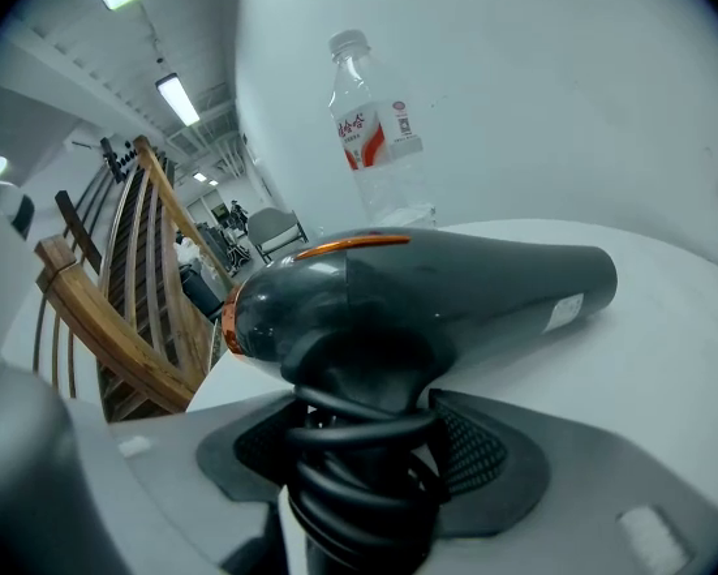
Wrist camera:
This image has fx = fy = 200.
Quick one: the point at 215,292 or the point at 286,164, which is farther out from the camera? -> point at 215,292
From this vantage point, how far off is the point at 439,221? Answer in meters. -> 0.493
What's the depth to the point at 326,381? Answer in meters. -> 0.088
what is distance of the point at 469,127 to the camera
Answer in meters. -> 0.277
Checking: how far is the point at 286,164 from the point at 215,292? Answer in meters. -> 1.543
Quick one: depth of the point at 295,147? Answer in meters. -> 1.090
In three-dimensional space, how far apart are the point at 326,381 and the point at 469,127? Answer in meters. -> 0.448
